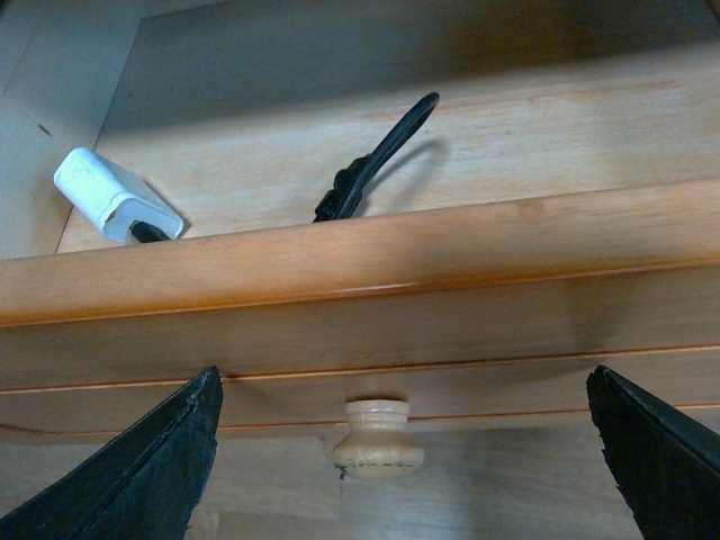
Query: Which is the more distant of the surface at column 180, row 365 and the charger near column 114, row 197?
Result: The charger near column 114, row 197
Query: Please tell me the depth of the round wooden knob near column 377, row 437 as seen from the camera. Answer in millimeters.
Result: 114 mm
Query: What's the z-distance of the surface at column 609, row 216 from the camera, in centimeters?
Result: 6.8 cm
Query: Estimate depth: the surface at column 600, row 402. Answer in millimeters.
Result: 90 mm
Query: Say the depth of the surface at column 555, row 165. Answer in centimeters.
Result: 19.7 cm
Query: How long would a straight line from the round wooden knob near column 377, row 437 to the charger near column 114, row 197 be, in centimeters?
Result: 16.0 cm
